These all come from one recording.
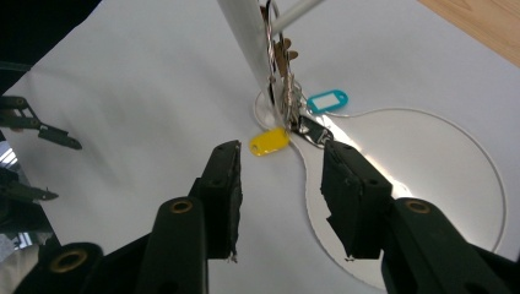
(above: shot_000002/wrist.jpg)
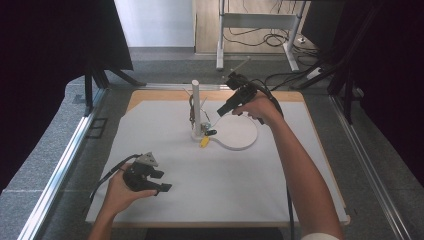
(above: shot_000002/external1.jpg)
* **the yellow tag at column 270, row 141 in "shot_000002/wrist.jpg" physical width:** 2.1 cm
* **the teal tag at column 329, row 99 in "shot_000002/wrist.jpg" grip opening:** 2.2 cm
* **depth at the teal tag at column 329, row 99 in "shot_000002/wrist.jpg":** 28.9 cm
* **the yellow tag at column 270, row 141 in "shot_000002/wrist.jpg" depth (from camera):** 28.7 cm
